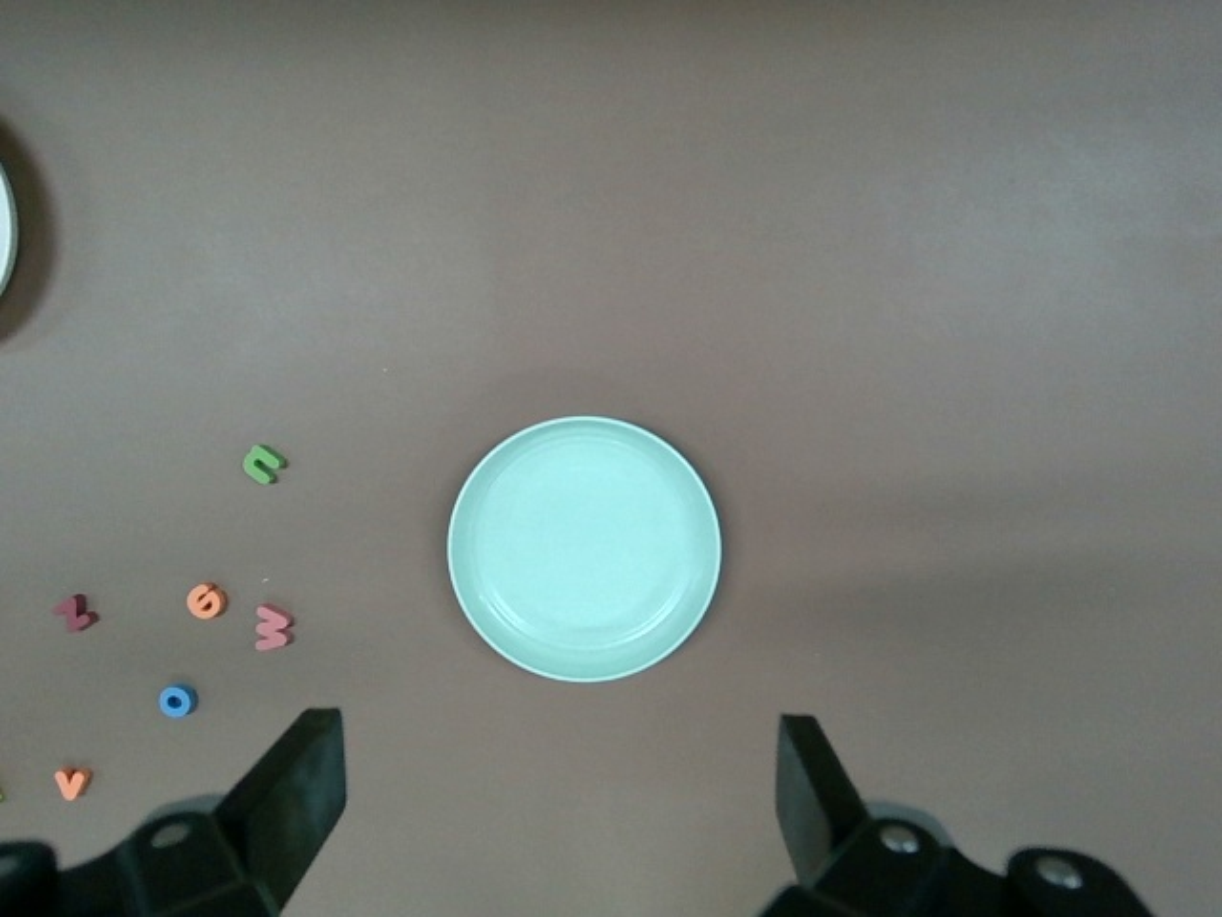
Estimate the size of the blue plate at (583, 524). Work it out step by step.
Real size ~ 19.8 cm
Edges: (449, 549), (720, 549)
Size in the image = 720 - 449 = 271 px
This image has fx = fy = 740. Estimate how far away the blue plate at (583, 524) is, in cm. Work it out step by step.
Depth = focal length * real size / size in the image = 740 * 19.8 / 271 = 54.1 cm
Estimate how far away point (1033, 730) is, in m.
0.577
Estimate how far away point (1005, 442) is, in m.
0.547
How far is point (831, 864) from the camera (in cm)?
10.3
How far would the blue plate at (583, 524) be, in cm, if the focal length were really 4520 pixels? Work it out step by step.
Depth = focal length * real size / size in the image = 4520 * 19.8 / 271 = 330.2 cm
